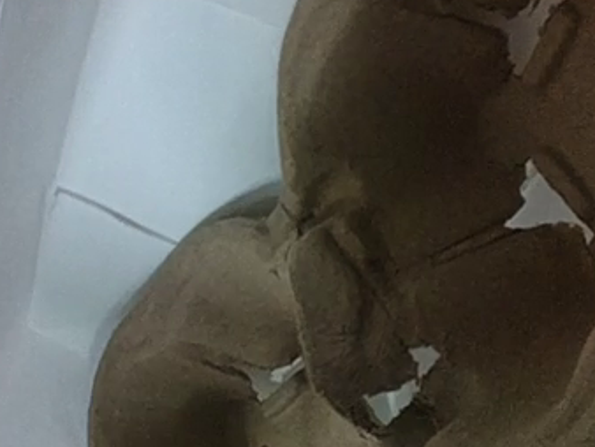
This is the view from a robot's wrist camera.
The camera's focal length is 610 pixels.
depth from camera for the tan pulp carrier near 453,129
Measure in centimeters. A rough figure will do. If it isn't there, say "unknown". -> Along the camera's viewing axis, the tan pulp carrier near 453,129 is 12 centimeters out.
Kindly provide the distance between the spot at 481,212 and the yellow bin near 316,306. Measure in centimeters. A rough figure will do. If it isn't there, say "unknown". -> unknown
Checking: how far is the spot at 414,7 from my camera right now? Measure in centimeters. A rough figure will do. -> The z-distance from the camera to the spot at 414,7 is 11 centimeters.
